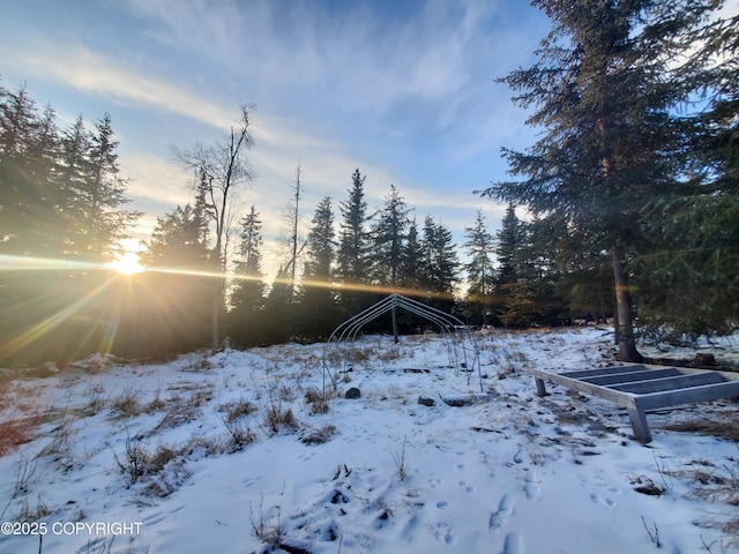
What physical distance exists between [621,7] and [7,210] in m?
19.8

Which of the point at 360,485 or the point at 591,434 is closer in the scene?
the point at 360,485

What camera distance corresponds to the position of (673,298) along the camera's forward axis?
6.05 metres

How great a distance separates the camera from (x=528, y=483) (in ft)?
10.7

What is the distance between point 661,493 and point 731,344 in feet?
33.9

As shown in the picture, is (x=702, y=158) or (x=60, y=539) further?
(x=702, y=158)

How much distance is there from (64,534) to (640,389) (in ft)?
24.7

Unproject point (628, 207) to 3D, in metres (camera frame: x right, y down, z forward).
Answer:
(5.97, -1.61, 6.98)

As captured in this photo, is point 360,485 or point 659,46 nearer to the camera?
point 360,485

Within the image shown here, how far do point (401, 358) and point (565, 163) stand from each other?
8.23 m

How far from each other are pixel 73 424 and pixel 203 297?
44.3ft

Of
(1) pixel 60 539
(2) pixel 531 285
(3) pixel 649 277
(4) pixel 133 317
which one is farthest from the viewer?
(2) pixel 531 285

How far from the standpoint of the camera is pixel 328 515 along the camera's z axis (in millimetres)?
2904

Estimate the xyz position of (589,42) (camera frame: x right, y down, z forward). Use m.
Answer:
(5.91, -6.31, 8.15)

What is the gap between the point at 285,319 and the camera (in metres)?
25.6

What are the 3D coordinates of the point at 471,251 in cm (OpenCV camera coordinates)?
(1094, -278, 3250)

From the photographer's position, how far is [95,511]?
10.5 ft

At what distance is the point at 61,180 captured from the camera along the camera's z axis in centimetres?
1402

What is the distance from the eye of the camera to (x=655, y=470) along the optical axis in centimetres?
323

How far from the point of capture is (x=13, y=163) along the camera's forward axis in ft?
36.0

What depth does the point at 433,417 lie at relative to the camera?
5426mm

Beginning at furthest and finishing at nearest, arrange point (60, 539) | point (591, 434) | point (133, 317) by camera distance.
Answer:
point (133, 317) → point (591, 434) → point (60, 539)

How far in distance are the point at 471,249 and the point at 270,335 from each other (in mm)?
21915
